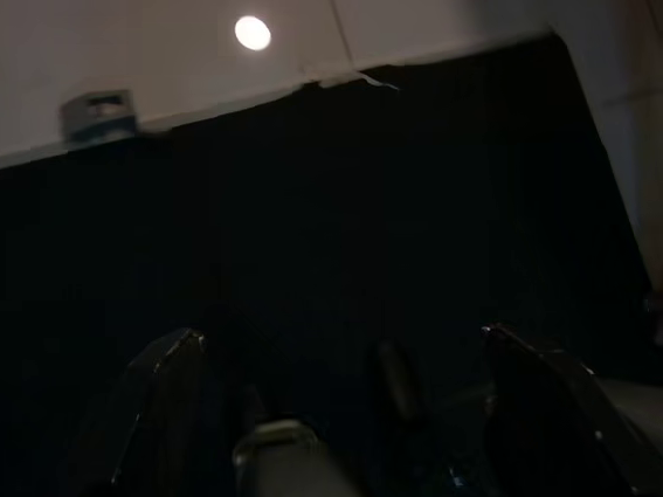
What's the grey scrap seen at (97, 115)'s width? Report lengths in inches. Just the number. 2.7
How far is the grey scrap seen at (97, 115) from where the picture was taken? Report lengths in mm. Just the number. 644
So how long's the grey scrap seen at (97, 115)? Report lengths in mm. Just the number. 103
